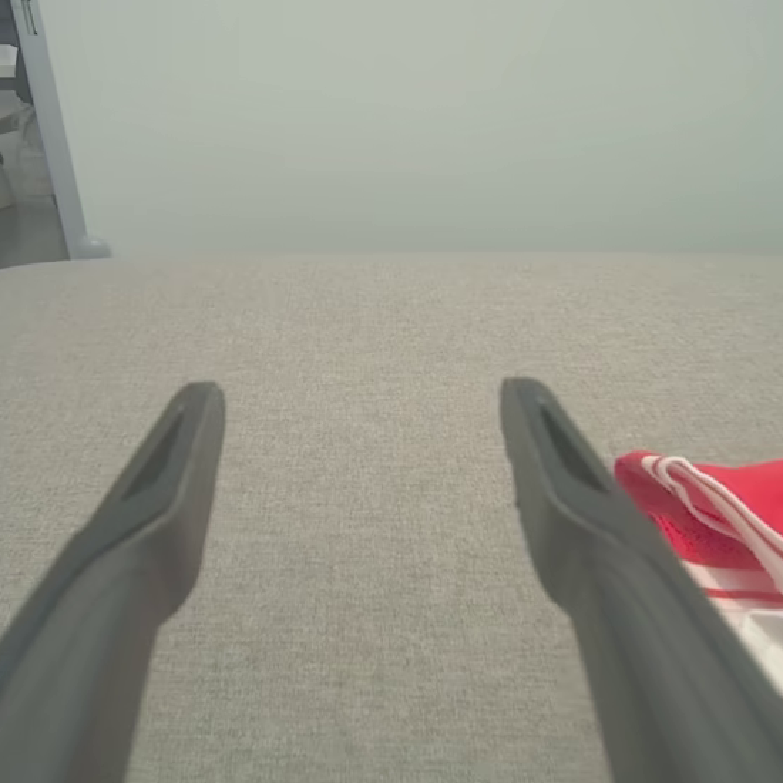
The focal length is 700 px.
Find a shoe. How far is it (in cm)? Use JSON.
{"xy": [23, 171], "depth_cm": 171.5}
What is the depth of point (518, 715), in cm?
21.4
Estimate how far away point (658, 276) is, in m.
0.467
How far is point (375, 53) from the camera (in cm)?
71.5
